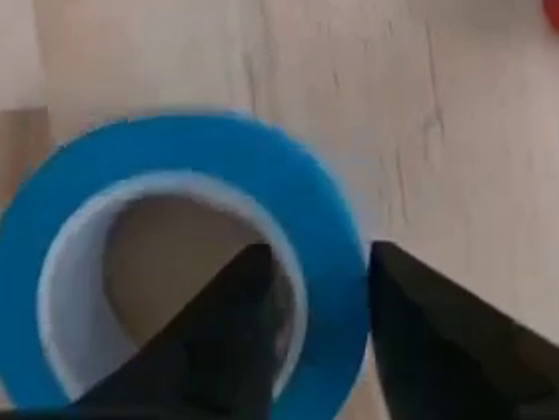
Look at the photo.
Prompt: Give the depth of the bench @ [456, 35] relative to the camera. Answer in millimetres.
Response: The camera is 115 mm from the bench @ [456, 35].

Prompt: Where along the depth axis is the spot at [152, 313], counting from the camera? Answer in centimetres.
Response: Roughly 12.8 cm.

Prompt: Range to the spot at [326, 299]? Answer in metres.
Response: Close to 0.103 m.

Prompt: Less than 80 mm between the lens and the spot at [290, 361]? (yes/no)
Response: no

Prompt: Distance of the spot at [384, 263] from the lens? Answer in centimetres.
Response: Depth: 9.7 cm.

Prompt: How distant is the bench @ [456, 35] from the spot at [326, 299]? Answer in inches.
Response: 2.1 in

